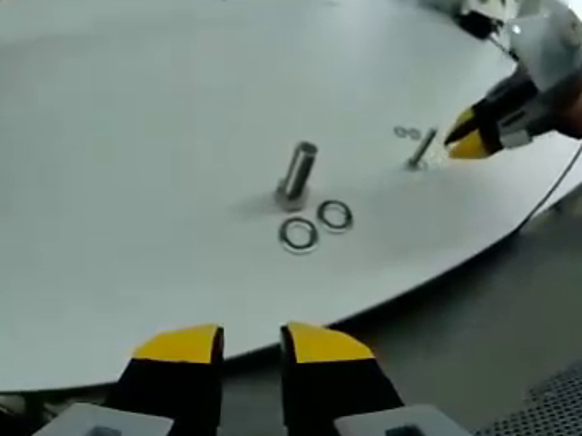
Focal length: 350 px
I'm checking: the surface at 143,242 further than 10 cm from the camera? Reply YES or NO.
YES.
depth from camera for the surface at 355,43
About 56.2 cm.
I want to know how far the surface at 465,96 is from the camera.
About 55.0 cm.
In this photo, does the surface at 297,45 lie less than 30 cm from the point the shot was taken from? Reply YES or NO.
NO.
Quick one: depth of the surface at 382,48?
About 57.5 cm.
